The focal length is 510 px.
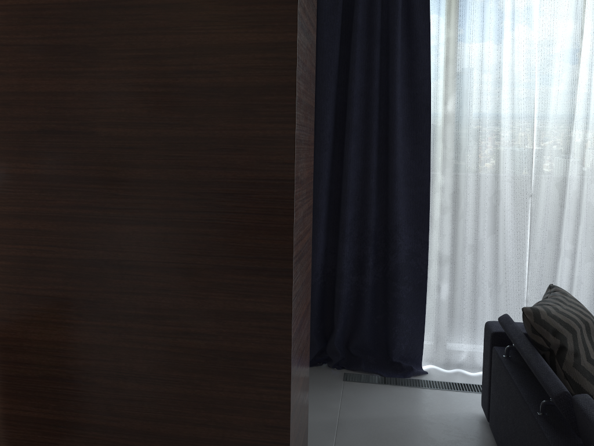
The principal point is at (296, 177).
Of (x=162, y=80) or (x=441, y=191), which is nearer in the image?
(x=162, y=80)

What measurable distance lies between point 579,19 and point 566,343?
189 cm

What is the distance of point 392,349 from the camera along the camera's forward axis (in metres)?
3.19

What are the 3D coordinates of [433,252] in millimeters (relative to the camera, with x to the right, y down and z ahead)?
(856, 470, 3209)

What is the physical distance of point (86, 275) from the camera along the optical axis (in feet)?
5.59

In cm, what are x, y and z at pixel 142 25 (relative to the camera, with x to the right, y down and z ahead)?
(-49, -48, 162)

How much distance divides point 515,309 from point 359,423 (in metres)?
1.24

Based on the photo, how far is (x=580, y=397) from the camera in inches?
64.7

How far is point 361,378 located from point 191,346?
174cm

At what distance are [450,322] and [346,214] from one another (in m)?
0.94

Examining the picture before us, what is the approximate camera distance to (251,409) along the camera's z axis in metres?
1.64

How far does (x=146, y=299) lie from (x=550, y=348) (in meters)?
1.60

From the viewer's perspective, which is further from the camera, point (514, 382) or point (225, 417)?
point (514, 382)

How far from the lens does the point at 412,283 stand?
125 inches

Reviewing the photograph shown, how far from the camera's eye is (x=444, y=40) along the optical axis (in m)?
3.15

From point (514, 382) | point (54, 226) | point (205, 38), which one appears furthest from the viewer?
point (514, 382)

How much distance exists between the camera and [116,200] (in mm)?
1671

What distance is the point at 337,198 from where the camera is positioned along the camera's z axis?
128 inches

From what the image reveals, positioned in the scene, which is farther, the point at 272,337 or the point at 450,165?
the point at 450,165

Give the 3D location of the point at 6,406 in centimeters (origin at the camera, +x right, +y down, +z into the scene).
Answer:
(-101, 80, 178)

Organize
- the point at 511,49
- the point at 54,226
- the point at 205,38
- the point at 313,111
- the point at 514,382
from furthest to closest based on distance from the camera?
the point at 511,49, the point at 514,382, the point at 313,111, the point at 54,226, the point at 205,38

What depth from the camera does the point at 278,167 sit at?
1.58 m

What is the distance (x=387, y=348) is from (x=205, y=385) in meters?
1.85
